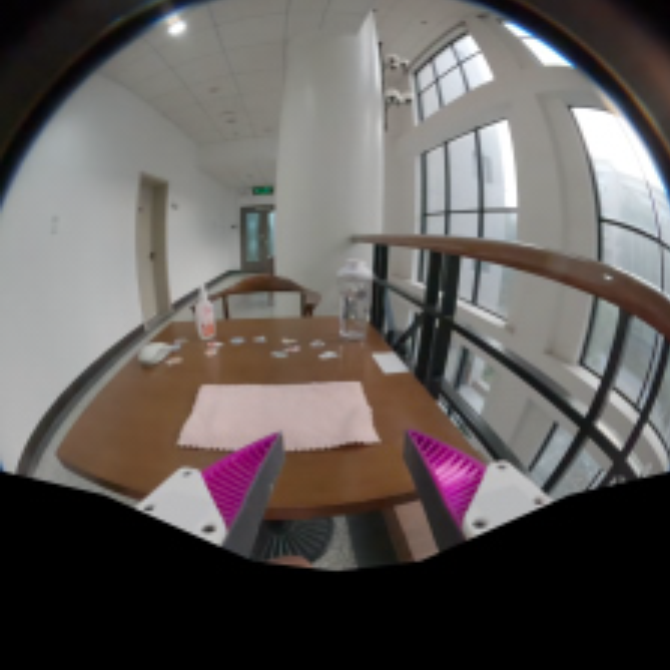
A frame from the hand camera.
[request] As seen in the photo, which lies farther from the camera: the bottle at column 205, row 310 or the curved wooden railing at column 557, row 274?
[reply] The bottle.
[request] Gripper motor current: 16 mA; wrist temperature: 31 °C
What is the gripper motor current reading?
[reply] The gripper motor current is 16 mA.
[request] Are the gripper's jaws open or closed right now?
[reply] Open
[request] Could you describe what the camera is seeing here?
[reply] A two-fingered gripper reaches towards a brown wooden table with a pale pink cloth, some small scattered pieces and a couple of bottles on it. The table stands beside a railing in a white-walled building, with tall dark-framed windows on the right and a corridor behind.
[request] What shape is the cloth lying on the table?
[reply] Roughly rectangular
